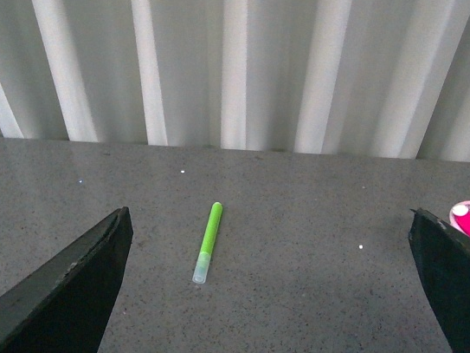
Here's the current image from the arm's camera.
Centering the tool tip on the green marker calls for a sideways translation of 50 mm left.
Per the wrist feed, pointing the jaws at the green marker needs a move down.
Along the gripper's pointing direction, the green marker lies ahead of the fingertips by 221 mm.
